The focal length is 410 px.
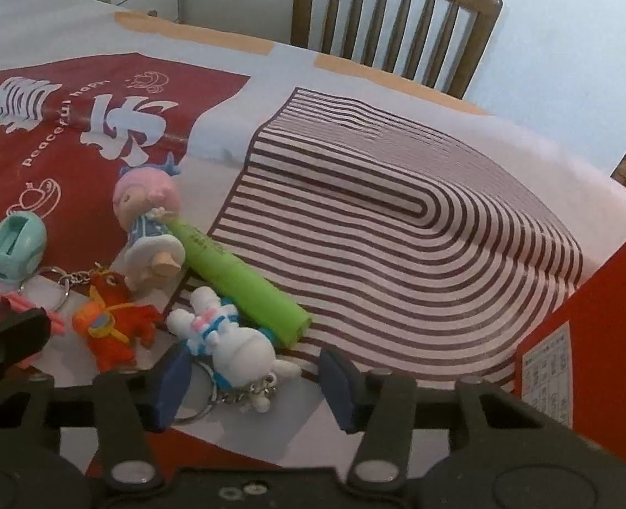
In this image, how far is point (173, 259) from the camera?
0.552ft

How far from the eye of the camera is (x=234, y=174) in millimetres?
230

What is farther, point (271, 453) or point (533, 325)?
point (533, 325)

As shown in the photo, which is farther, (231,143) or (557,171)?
(557,171)

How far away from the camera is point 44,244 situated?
0.18 m

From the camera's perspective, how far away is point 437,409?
8.6 cm

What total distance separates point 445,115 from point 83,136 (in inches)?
10.96

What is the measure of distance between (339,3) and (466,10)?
0.970 ft

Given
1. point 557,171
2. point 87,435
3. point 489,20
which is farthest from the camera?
point 489,20

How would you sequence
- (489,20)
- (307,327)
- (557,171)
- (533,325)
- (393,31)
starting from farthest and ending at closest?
(393,31) > (489,20) > (557,171) > (533,325) > (307,327)

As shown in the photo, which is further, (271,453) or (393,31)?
(393,31)

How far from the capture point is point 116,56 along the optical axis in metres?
0.30

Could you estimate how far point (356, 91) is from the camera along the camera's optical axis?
31.7cm

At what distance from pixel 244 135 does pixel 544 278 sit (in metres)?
0.20

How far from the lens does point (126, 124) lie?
0.768ft

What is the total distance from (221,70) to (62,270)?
213mm

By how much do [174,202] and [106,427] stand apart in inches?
5.41

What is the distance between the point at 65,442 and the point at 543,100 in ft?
3.77

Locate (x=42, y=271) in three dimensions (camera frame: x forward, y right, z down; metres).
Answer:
(0.176, -0.135, 0.009)

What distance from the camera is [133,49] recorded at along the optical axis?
12.41 inches

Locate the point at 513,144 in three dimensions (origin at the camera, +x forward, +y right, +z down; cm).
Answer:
(31.6, 17.4, -9.2)

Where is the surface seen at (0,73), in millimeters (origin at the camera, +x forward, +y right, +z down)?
(253, -262, -160)

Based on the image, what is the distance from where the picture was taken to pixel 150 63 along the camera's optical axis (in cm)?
30.1
